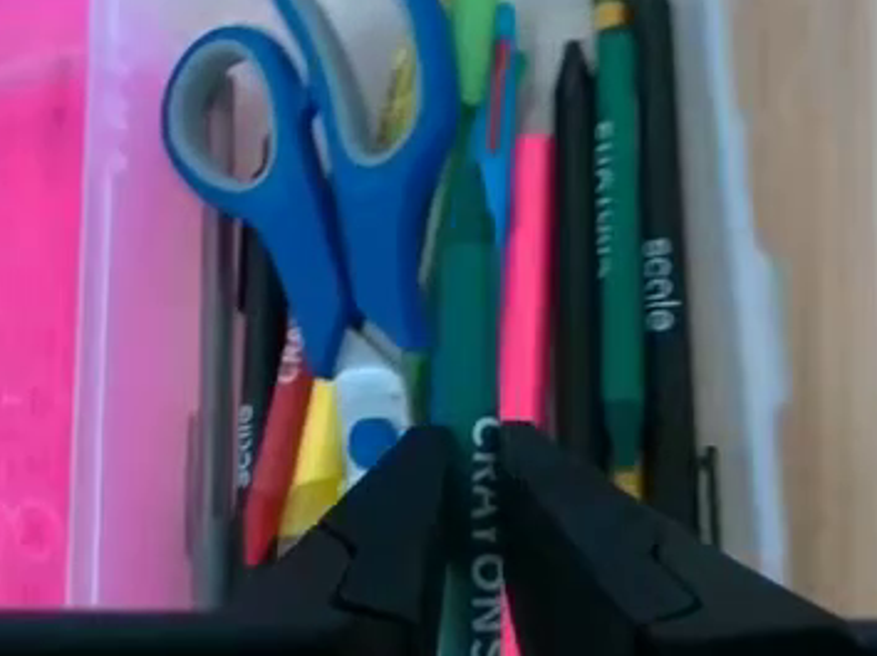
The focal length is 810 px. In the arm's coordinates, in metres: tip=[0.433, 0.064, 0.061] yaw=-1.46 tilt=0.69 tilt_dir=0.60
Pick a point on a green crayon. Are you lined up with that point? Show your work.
Green crayon: at (471, 578)
Where the gripper would land if lowered straight down: (560, 485)
Gap right in the picture ≈ 0.002 m
Gap up in the picture ≈ -0.014 m
Picture right, in the arm's axes = (cos(yaw), sin(yaw)) = (cos(-1.46), sin(-1.46)) = (0.111, -0.994)
Picture up, in the arm's axes = (-sin(yaw), cos(yaw)) = (0.994, 0.111)
Move = gap right * picture right + gap up * picture up = 0.002 * (0.111, -0.994) + (-0.014) * (0.994, 0.111) = (-0.014, -0.004) m
Goal = tip + move = (0.433, 0.064) + (-0.014, -0.004) = (0.419, 0.060) m
Length of the move = sqrt((-0.014)^2 + (-0.004)^2) = 0.015 m
Lined up (within 0.02 m)? 0.015 < 0.02, so yes
